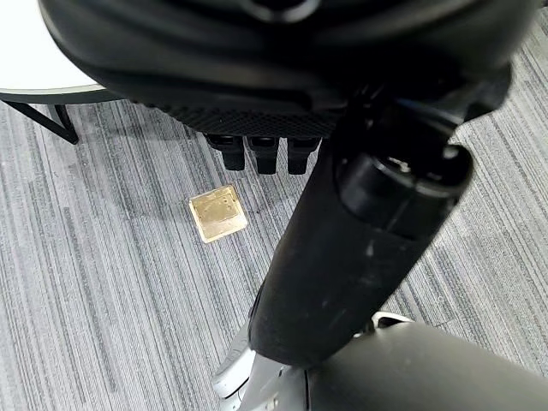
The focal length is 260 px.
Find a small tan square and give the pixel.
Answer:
(217, 212)

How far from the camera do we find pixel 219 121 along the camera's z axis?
70 millimetres

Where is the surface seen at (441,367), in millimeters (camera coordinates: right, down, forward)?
(37, 37, 63)

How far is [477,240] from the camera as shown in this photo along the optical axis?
65.6 cm

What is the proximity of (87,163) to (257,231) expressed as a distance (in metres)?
0.487

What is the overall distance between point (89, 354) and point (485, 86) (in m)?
0.826

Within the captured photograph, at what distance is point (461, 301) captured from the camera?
632 mm

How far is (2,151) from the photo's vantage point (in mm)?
692

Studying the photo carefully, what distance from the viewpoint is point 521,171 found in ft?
2.238

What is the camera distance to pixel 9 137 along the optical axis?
0.699 metres

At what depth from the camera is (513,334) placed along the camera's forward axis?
0.618 metres

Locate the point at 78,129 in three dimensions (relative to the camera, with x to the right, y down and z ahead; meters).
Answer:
(-0.567, -0.237, 0.704)

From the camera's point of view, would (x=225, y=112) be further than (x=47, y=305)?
No

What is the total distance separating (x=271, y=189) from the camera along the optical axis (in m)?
0.679

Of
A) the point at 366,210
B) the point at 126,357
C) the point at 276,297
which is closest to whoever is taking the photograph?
the point at 366,210

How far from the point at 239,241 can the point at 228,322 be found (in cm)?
19.3

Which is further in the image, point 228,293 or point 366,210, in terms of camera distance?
point 228,293

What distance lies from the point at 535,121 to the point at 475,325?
0.577 metres
